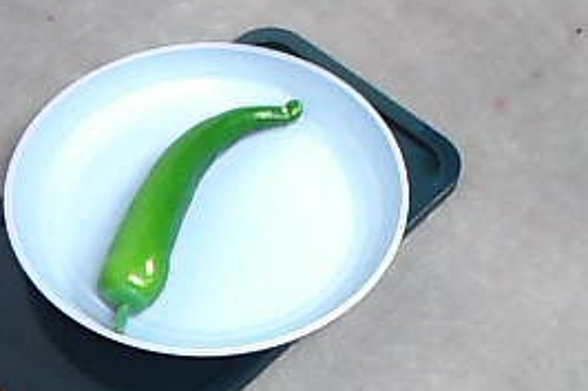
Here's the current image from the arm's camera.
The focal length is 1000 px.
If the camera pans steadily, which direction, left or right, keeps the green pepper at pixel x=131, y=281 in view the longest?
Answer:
left
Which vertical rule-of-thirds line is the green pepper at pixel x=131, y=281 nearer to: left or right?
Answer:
left
